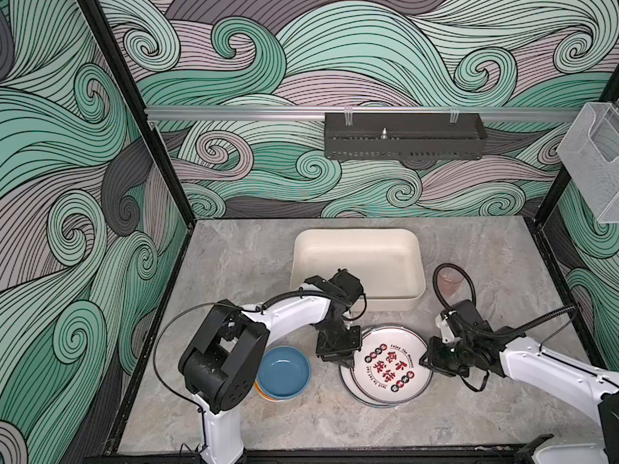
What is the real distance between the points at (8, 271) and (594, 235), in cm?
132.2
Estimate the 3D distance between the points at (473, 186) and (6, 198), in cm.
114.7
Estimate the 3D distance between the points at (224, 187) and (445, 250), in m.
0.74
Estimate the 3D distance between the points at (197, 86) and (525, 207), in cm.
108.1
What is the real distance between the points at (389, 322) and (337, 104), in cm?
60.3
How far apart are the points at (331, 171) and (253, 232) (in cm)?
32.5
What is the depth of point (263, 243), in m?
1.19
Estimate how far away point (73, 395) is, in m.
0.76
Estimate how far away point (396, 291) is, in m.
1.07
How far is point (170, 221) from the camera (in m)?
1.18
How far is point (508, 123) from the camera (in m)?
1.03
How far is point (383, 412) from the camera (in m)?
0.84
